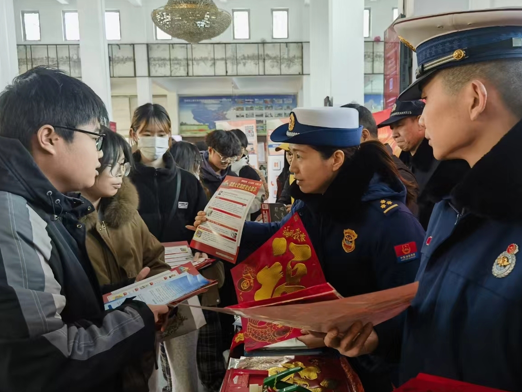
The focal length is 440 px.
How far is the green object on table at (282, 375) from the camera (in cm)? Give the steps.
Opposite edges: (263, 384), (302, 368)
True size ≈ 11.2 cm
Apparent size = √((302 − 263)² + (384 − 368)²) = 42 px
Depth = focal length × true size ÷ apparent size = 440 × 11.2 ÷ 42 = 117.3 cm
